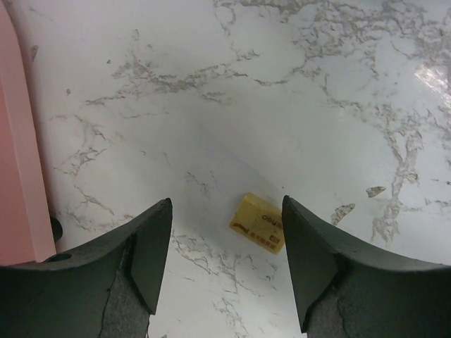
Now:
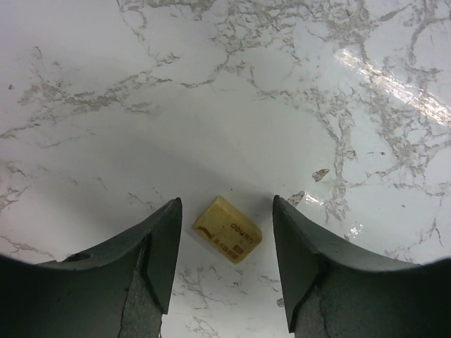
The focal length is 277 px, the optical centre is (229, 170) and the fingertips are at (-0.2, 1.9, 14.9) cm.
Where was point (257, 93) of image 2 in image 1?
[327, 100]
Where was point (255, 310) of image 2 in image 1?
[281, 307]
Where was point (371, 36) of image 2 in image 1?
out of view
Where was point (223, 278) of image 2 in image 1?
[257, 269]
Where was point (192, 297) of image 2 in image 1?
[225, 280]
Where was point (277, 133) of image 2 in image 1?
[339, 142]
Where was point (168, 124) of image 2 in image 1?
[235, 115]
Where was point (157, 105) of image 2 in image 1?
[229, 96]
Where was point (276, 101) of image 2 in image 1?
[345, 111]
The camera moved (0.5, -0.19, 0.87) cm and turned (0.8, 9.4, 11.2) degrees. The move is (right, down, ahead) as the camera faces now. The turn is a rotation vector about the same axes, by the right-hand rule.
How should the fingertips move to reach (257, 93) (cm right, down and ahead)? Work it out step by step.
In image 1: (327, 100)
Lens distortion: small
Corrected for the turn = (327, 100) rotated by (-0.8, -9.4, -11.2) degrees = (264, 94)
Disparity in x = 264 - 257 = 7 px, too small to triangulate
Depth by eye ≈ 14.1 cm
Right of the camera = (x - centre x) × depth / focal length = (257 - 229) × 14.1 / 277 = 1.4 cm
Down from the camera = (y - centre y) × depth / focal length = (93 - 170) × 14.1 / 277 = -3.9 cm
Offset = (right, down, depth) - fingertips = (1.4, -3.9, 14.1) - (-0.2, 1.9, 14.9) = (1.6, -5.8, -0.8) cm
Between the fingers? no
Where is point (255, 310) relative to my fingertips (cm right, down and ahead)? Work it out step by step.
In image 1: (281, 307)
Lens distortion: small
Corrected for the turn = (281, 307) rotated by (-0.8, -9.4, -11.2) degrees = (261, 300)
Disparity in y = 300 - 310 = -10 px
Pixels from centre = 300 - 170 = 130 px
Depth = (focal length × move down - pixels from centre × move ahead) / disparity = (277 × (-0.19) - 130 × 0.87) / (-10) = (-52.63 - 113.1) / (-10) = -165.73 / (-10) = 16.6 cm
Right of the camera = (x - centre x) × depth / focal length = (255 - 229) × 16.6 / 277 = 1.6 cm
Down from the camera = (y - centre y) × depth / focal length = (310 - 170) × 16.6 / 277 = 8.4 cm
Offset = (right, down, depth) - fingertips = (1.6, 8.4, 16.6) - (-0.2, 1.9, 14.9) = (1.8, 6.5, 1.7) cm
Between the fingers? no
